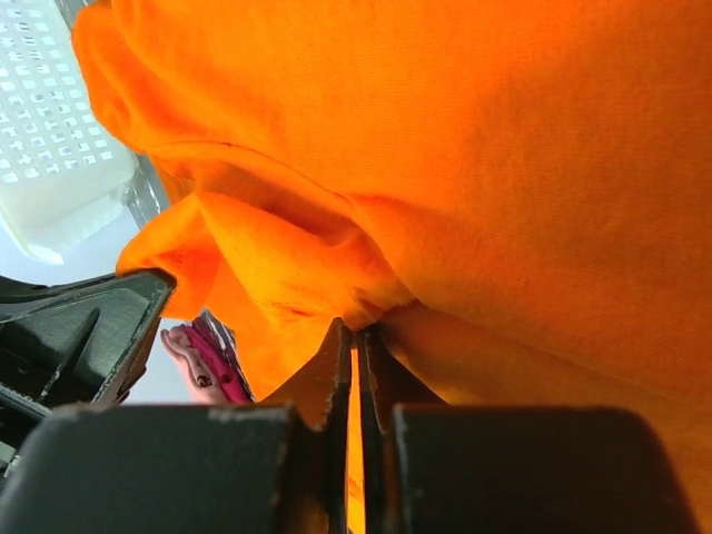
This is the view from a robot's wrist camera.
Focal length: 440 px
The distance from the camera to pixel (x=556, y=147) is 0.066 m.
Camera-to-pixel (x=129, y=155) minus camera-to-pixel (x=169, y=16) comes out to 0.230 m.
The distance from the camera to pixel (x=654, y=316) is 0.066 m.
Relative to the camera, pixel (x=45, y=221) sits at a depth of 0.340 m.
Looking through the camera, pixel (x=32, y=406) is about 0.196 m away.
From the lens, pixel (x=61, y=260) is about 0.588 m away.
